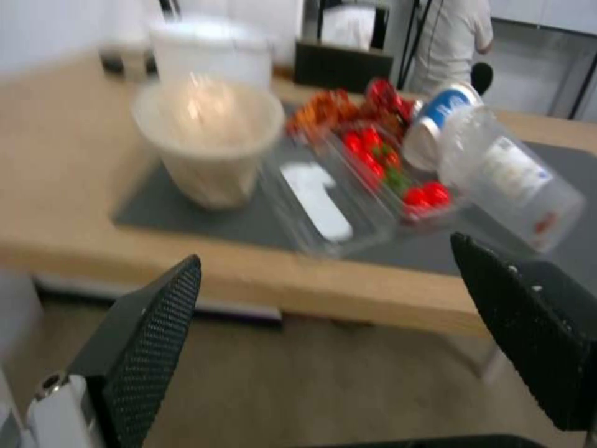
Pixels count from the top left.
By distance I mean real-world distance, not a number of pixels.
Measure how far the spot at pixel [397, 352] and the spot at pixel [130, 338] are from each other. A rough figure will do.

123 centimeters

From where this photo was taken, how far away is the spot at pixel [135, 76]? A rough figure will do.

60 centimeters

How far do you reckon the spot at pixel [35, 239] is from the spot at pixel [135, 76]? A rough figure will do.

46 centimeters

Guess how far the spot at pixel [15, 182] is from the lens. A rough figure will do.

29 centimeters

Depth estimate for the spot at pixel [35, 239], please. A rough figure will do.

24 centimeters

